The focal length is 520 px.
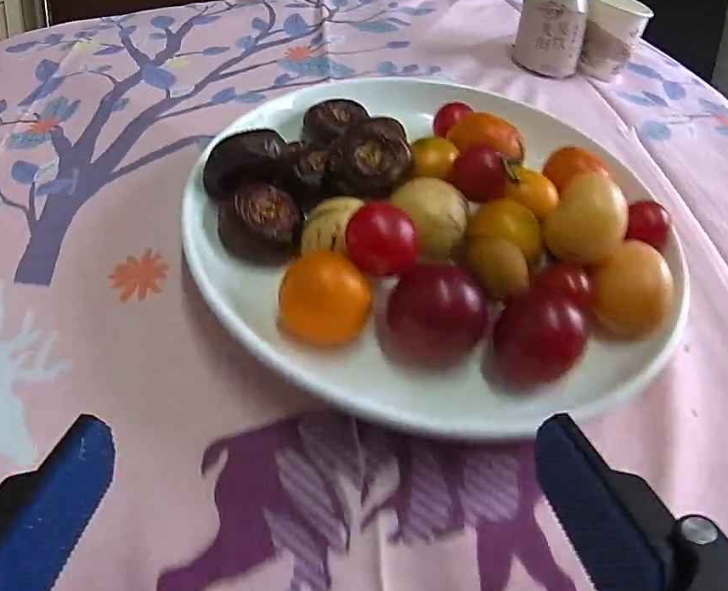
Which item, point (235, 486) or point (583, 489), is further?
point (235, 486)

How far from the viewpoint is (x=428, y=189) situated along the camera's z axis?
0.766 ft

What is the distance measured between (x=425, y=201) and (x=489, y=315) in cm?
5.8

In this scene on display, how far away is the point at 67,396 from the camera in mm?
195

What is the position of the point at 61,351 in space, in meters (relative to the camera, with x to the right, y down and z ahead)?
(-0.138, 0.027, 0.210)

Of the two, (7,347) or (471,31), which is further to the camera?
(471,31)

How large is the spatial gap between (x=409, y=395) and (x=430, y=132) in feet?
0.64

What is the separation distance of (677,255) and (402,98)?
201 millimetres

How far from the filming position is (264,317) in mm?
220

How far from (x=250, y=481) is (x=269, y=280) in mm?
94

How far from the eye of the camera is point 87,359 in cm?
20.9

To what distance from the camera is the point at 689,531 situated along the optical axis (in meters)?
0.07

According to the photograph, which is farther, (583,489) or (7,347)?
(7,347)

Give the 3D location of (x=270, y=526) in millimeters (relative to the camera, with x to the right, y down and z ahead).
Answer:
(-32, 84, 173)

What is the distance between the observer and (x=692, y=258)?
285 mm

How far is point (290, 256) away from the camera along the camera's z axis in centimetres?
24.3

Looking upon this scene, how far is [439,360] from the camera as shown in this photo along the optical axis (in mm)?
208
